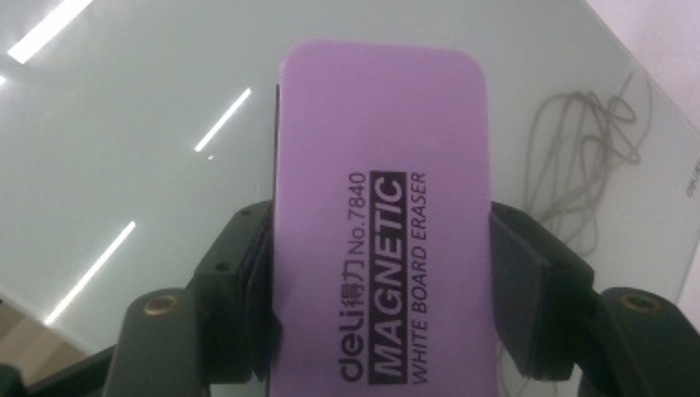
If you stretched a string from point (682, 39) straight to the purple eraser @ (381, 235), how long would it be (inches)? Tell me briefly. Estimated: 12.1 inches.
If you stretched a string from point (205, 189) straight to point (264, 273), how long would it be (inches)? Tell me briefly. Estimated: 1.3 inches.
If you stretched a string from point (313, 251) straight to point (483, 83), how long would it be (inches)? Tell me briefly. Estimated: 2.1 inches.
